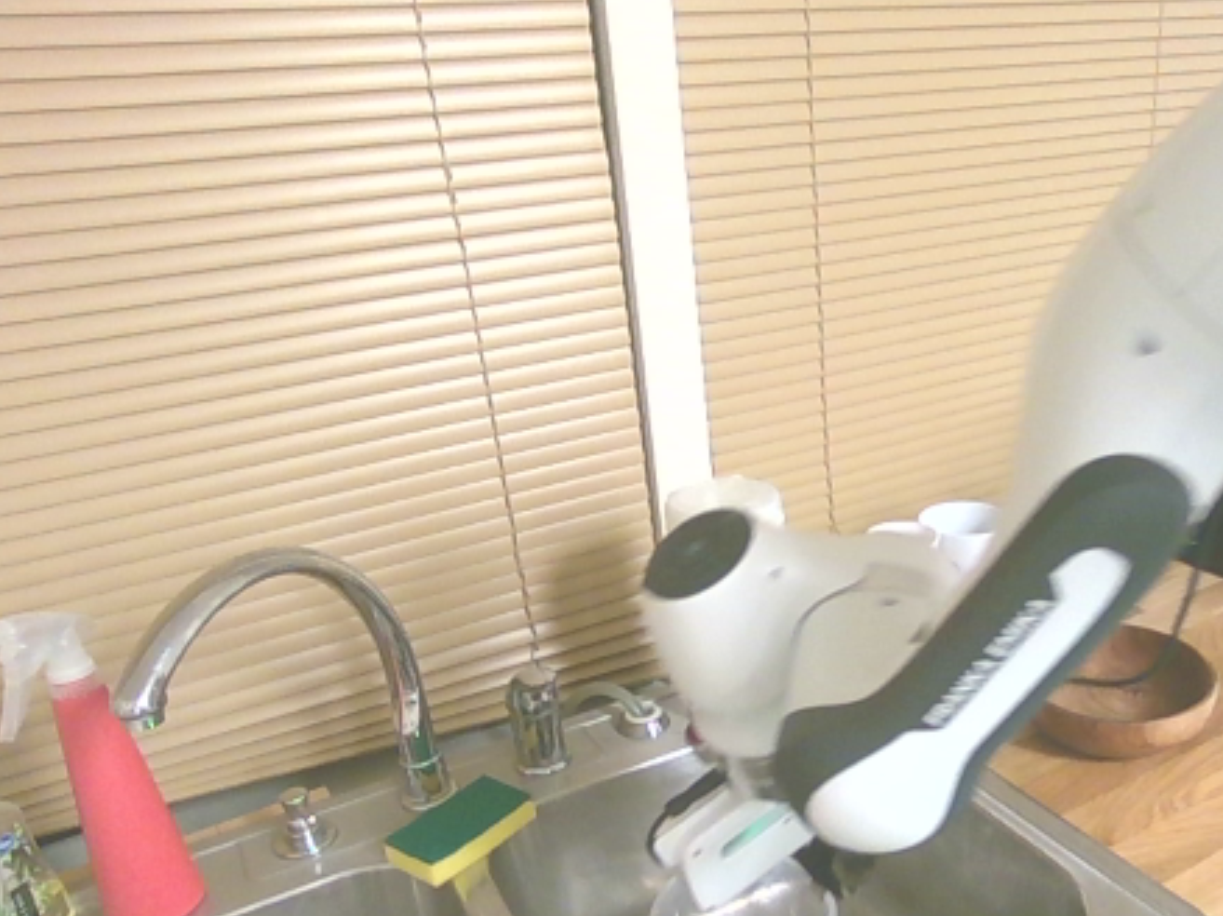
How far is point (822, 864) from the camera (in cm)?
77.5
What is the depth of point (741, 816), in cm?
69.1
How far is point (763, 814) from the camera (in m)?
0.707
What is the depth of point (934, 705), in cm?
48.6
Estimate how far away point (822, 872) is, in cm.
78.0
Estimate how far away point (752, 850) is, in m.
0.713
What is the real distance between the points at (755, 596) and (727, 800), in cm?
17.1
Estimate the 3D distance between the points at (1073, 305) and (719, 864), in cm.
41.8
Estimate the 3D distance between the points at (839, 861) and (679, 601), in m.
0.299
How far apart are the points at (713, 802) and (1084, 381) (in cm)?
37.2
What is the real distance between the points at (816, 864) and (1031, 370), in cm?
42.6
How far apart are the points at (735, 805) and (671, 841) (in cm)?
4.5
